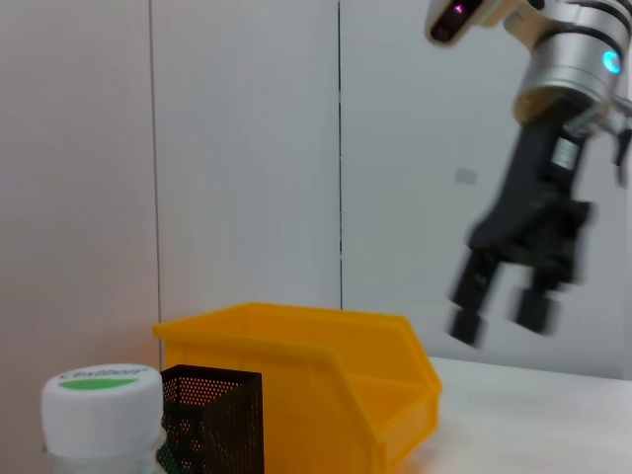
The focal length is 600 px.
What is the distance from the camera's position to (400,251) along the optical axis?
2.919 ft

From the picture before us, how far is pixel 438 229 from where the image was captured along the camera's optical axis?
86.5cm

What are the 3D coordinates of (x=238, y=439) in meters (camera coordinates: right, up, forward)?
(-0.045, -0.126, 0.381)

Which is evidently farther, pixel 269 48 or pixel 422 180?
pixel 422 180

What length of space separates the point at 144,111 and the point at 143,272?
0.15 metres

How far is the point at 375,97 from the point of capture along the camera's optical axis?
34.65 inches

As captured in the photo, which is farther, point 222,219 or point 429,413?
point 222,219

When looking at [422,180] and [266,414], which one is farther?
[422,180]

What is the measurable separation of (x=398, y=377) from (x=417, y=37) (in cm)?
51.7

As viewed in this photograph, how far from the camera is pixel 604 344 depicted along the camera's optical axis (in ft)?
2.57

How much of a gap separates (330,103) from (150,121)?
0.37 m

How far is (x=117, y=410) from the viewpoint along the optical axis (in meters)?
0.16

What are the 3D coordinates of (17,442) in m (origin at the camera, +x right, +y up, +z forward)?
(-0.224, -0.156, 0.466)

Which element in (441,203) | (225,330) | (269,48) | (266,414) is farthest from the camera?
(441,203)

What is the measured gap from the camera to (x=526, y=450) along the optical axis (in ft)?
1.77

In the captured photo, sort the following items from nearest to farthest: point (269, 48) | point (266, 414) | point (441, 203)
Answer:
point (266, 414)
point (269, 48)
point (441, 203)

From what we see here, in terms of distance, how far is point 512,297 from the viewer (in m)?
0.83

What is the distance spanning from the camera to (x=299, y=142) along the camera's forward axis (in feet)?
2.67

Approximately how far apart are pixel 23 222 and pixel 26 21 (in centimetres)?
15.3

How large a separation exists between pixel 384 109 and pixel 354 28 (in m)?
0.13

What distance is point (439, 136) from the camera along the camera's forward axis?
851 millimetres

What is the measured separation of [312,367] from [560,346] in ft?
1.62

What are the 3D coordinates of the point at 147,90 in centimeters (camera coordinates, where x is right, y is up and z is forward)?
(-15.2, 14.1, 56.9)
